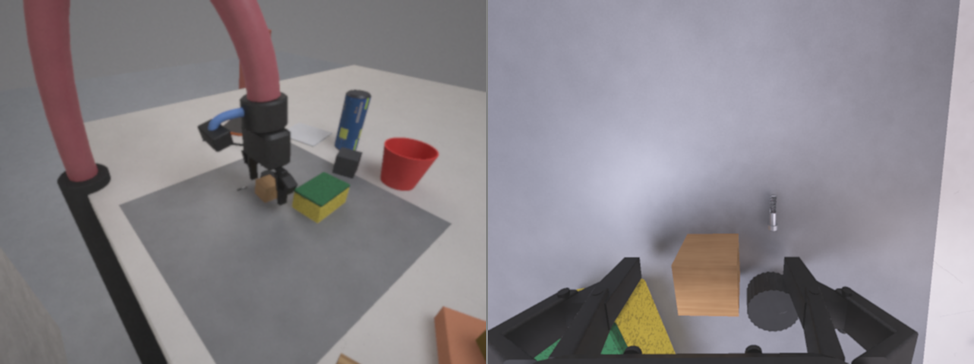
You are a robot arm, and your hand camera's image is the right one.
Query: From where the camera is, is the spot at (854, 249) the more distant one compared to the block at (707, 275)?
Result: Yes.
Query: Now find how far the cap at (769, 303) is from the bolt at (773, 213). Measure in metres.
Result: 0.055 meters.
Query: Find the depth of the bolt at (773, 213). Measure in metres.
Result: 0.123 meters.
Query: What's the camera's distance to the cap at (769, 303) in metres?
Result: 0.127 meters.
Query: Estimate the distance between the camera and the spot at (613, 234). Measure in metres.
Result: 0.139 meters.
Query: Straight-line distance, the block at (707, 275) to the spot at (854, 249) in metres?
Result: 0.093 meters.
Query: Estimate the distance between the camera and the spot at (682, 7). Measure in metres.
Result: 0.101 meters.
